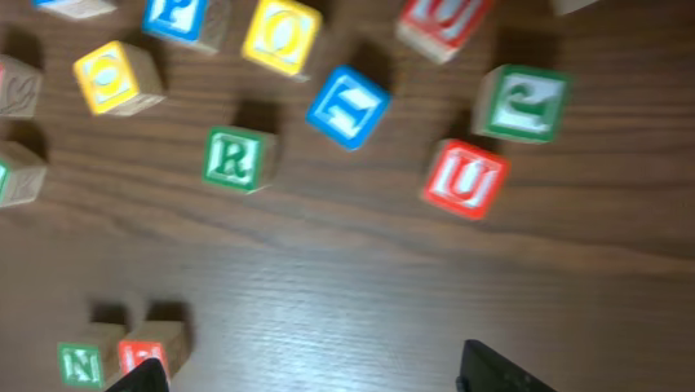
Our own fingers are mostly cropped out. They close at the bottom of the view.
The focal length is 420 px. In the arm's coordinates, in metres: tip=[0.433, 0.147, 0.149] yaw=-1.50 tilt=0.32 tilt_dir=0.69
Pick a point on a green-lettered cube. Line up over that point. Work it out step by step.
Green-lettered cube: pixel (240, 161)
Where the gripper would land: (352, 246)
Error right in the image ~ -0.057 m
Error up in the image ~ 0.050 m
Image right, in the arm's axes = (cos(yaw), sin(yaw)) = (cos(-1.50), sin(-1.50)) = (0.071, -0.997)
Image up, in the arm's axes = (-sin(yaw), cos(yaw)) = (0.997, 0.071)
Move = error right * image right + error up * image up = -0.057 * (0.071, -0.997) + 0.050 * (0.997, 0.071) = (0.046, 0.060) m
New position = tip + move = (0.433, 0.147) + (0.046, 0.060) = (0.479, 0.207) m
Distance to move = sqrt(0.046**2 + 0.060**2) = 0.076 m
Lined up to begin with (within 0.02 m)? 0.076 >= 0.02, so no
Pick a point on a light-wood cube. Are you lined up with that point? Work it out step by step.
Light-wood cube: pixel (4, 170)
Where the gripper would land: (352, 246)
Error right in the image ~ -0.204 m
Error up in the image ~ 0.045 m
Image right, in the arm's axes = (cos(yaw), sin(yaw)) = (cos(-1.50), sin(-1.50)) = (0.071, -0.997)
Image up, in the arm's axes = (-sin(yaw), cos(yaw)) = (0.997, 0.071)
Move = error right * image right + error up * image up = -0.204 * (0.071, -0.997) + 0.045 * (0.997, 0.071) = (0.030, 0.207) m
New position = tip + move = (0.433, 0.147) + (0.030, 0.207) = (0.463, 0.354) m
Distance to move = sqrt(0.030**2 + 0.207**2) = 0.209 m
Lined up (within 0.02 m)? 0.209 >= 0.02, so no
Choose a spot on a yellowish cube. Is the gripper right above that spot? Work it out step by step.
Yellowish cube: pixel (286, 25)
Where the gripper would land: (352, 246)
Error right in the image ~ -0.032 m
Error up in the image ~ 0.114 m
Image right, in the arm's axes = (cos(yaw), sin(yaw)) = (cos(-1.50), sin(-1.50)) = (0.071, -0.997)
Image up, in the arm's axes = (-sin(yaw), cos(yaw)) = (0.997, 0.071)
Move = error right * image right + error up * image up = -0.032 * (0.071, -0.997) + 0.114 * (0.997, 0.071) = (0.111, 0.040) m
New position = tip + move = (0.433, 0.147) + (0.111, 0.040) = (0.544, 0.187) m
Distance to move = sqrt(0.111**2 + 0.040**2) = 0.118 m
Lined up (within 0.02 m)? 0.118 >= 0.02, so no
